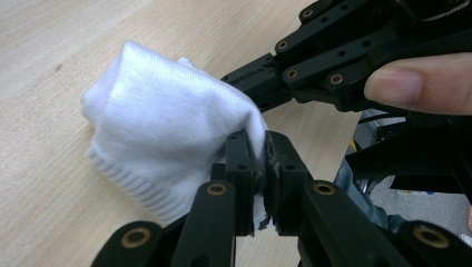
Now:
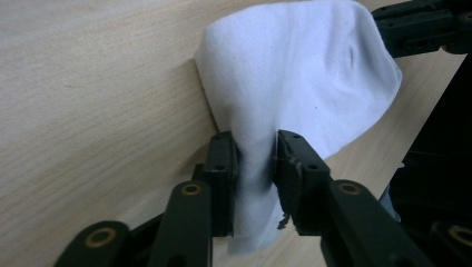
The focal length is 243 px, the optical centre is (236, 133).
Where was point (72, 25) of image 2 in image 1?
out of view
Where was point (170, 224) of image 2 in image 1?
on the gripper
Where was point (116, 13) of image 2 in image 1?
out of view
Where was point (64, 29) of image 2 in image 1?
out of view
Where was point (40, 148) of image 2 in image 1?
out of view
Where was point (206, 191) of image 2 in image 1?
on the gripper
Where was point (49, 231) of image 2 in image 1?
out of view
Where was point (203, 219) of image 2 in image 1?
on the gripper
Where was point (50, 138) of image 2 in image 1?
out of view
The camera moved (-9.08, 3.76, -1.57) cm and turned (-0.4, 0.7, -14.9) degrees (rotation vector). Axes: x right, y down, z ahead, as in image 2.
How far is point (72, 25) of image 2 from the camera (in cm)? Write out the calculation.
In image 1: out of view, so can't triangulate
Depth by eye ~ 8.7 cm
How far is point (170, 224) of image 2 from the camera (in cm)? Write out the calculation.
In image 1: it moves with the camera, so can't triangulate
Depth by eye ~ 5.5 cm
